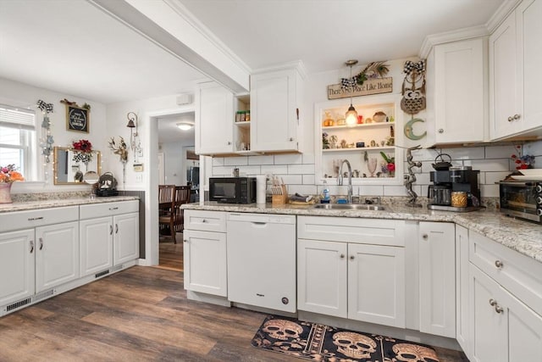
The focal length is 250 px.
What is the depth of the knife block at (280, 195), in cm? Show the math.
Edge pixels: (279, 184), (279, 205)
Real size: about 21.3 cm
Size in pixels = 205 - 184 = 21 px
Distance = focal length * real size / size in pixels = 250 * 21.3 / 21 = 253.6 cm
